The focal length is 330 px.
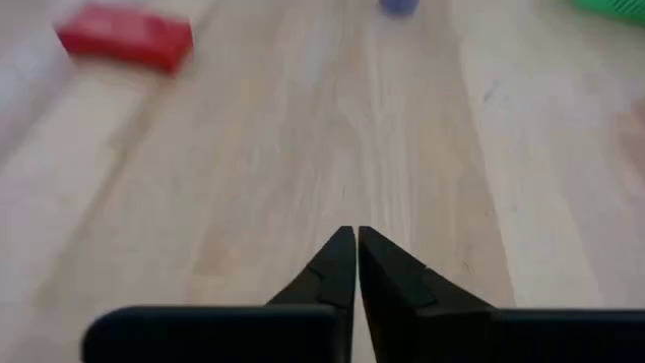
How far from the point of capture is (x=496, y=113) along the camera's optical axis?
8.83 inches

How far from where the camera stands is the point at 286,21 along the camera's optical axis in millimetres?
248

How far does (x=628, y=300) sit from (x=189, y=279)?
20.4cm

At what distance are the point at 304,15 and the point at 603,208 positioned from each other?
0.786 feet

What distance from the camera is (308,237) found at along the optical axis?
151 mm

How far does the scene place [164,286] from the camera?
13.0cm

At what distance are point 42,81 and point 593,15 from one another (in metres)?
0.49

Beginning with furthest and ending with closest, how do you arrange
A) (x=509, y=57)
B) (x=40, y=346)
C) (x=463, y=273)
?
(x=509, y=57) > (x=463, y=273) > (x=40, y=346)

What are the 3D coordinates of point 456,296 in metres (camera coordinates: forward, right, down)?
(0.062, 0.025, 0.022)

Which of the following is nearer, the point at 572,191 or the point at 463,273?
the point at 463,273

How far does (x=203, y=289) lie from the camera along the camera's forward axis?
5.16 inches

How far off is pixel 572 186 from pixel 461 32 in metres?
0.16

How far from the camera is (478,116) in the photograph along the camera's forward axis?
0.22 metres

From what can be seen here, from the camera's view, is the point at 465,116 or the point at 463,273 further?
the point at 465,116

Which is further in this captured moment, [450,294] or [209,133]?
[209,133]

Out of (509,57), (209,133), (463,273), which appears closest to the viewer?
(463,273)

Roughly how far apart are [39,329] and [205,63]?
0.518ft

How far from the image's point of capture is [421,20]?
28.0 centimetres

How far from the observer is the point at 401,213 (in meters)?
0.17

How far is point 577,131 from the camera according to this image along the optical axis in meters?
0.23

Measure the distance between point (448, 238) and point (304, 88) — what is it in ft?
0.40

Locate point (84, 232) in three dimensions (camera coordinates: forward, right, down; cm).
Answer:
(13.7, -9.9, 2.1)

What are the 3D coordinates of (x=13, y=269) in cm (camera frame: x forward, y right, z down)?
(12.5, -11.7, 3.3)
